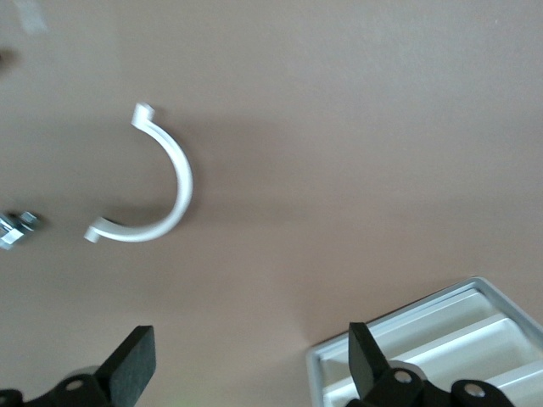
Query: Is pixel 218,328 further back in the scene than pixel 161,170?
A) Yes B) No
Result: A
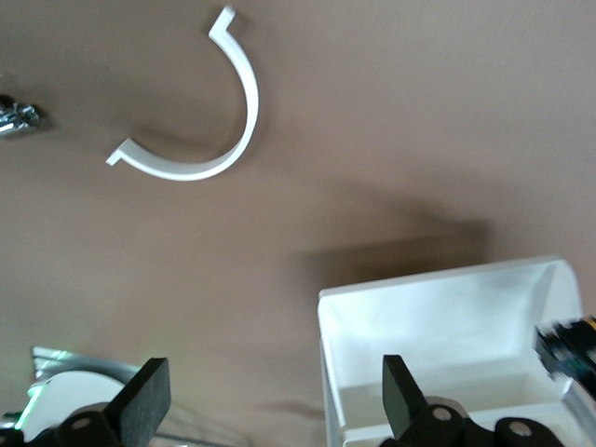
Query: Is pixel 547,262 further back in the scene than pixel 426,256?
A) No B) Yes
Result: A
